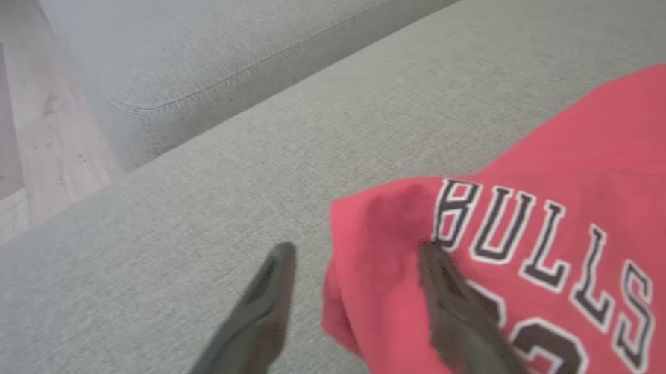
closer one? the spot at <439, 152> / the spot at <534, 214>
Format: JSON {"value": "spot at <534, 214>"}
How far is the spot at <598, 367> from me, looking through this camera in cm? Format: JSON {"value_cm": 7.1}
between the spot at <103, 64> and the spot at <354, 185> which is further from camera
Format: JSON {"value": "spot at <103, 64>"}
What's the z-distance of the spot at <587, 213> from the camera in cm? Format: JSON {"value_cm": 9.1}
Please verify whether the lens is less than 30cm from the spot at <663, 116>. Format: JSON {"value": true}
